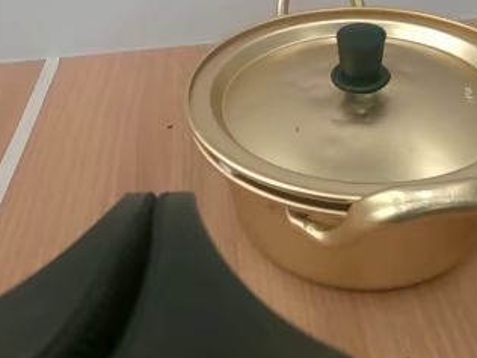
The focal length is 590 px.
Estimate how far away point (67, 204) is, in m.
0.34
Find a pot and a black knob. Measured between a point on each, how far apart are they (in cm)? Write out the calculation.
Pot: pixel (378, 138), depth ≈ 25.1 cm
Black knob: pixel (363, 58), depth ≈ 26.9 cm
Offset in the image plane ≈ 3.5 cm
Depth offset = 26.9 - 25.1 = 1.8 cm
Distance = √(offset in the image plane² + depth offset²) = √(3.5² + 1.8²) = 3.9 cm
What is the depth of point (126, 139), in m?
0.40
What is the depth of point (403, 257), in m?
0.25
